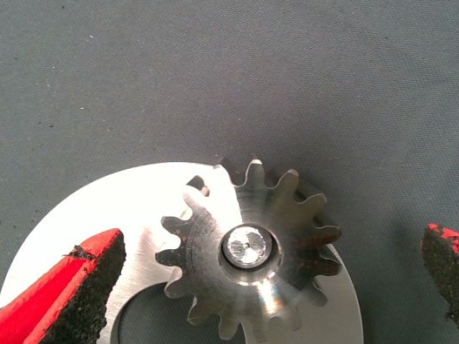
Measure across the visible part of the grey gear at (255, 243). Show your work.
True size ~ 4.4 cm
Endpoints: (191, 322), (294, 197)
Apparent size = sqrt((294 - 191)**2 + (322 - 197)**2) = 162 px
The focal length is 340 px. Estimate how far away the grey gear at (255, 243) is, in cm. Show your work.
Distance from the camera = focal length * true size / apparent size = 340 * 4.4 / 162 = 9.2 cm
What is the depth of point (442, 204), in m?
0.126
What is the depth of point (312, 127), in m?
0.124
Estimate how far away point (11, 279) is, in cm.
12.3
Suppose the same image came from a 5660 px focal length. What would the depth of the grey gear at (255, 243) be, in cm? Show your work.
Distance from the camera = focal length * true size / apparent size = 5660 * 4.4 / 162 = 153.7 cm
